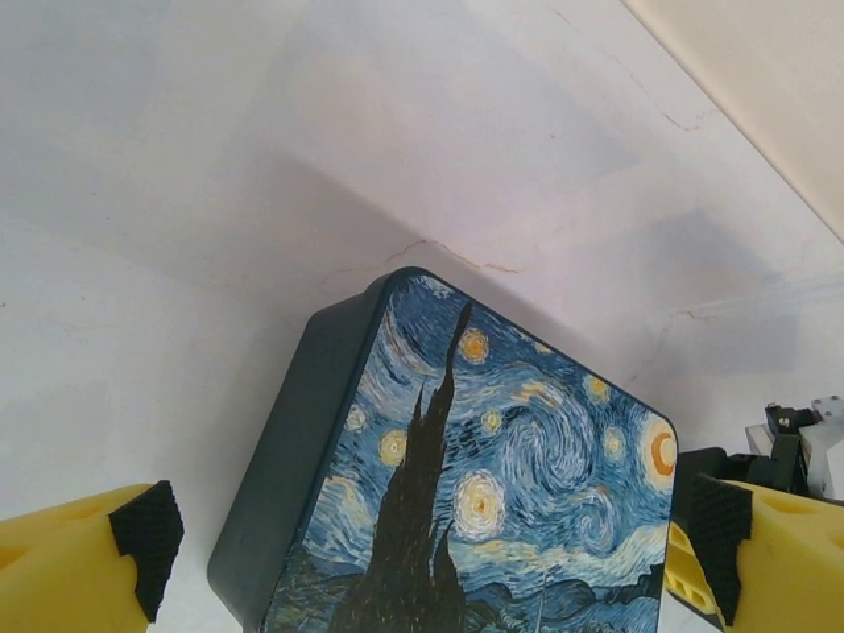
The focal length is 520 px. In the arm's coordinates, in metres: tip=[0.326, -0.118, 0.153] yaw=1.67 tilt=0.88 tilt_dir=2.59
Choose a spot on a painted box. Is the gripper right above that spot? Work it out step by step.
Painted box: pixel (501, 488)
Spot straight below the gripper: (288, 480)
Error right in the picture ≈ 0.075 m
Error up in the picture ≈ -0.007 m
Picture right, in the arm's axes = (cos(yaw), sin(yaw)) = (cos(1.67), sin(1.67)) = (-0.099, 0.995)
Picture up, in the arm's axes = (-sin(yaw), cos(yaw)) = (-0.995, -0.099)
Move = error right · picture right + error up · picture up = 0.075 · (-0.099, 0.995) + (-0.007) · (-0.995, -0.099) = (0.000, 0.075) m
Target = tip + move = (0.326, -0.118) + (0.000, 0.075) = (0.326, -0.043) m
Distance to move = √(0.000² + 0.075²) = 0.075 m
Lined up (within 0.02 m)? 0.075 ≥ 0.02, so no
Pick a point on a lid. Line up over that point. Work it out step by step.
Lid: pixel (554, 450)
Spot straight below the gripper: (288, 480)
Error right in the picture ≈ 0.102 m
Error up in the picture ≈ 0.005 m
Picture right, in the arm's axes = (cos(yaw), sin(yaw)) = (cos(1.67), sin(1.67)) = (-0.099, 0.995)
Picture up, in the arm's axes = (-sin(yaw), cos(yaw)) = (-0.995, -0.099)
Move = error right · picture right + error up · picture up = 0.102 · (-0.099, 0.995) + 0.005 · (-0.995, -0.099) = (-0.015, 0.101) m
Target = tip + move = (0.326, -0.118) + (-0.015, 0.101) = (0.311, -0.017) m
Distance to move = √((-0.015)² + 0.101²) = 0.102 m
Lined up before moving (within 0.02 m)? 0.102 ≥ 0.02, so no
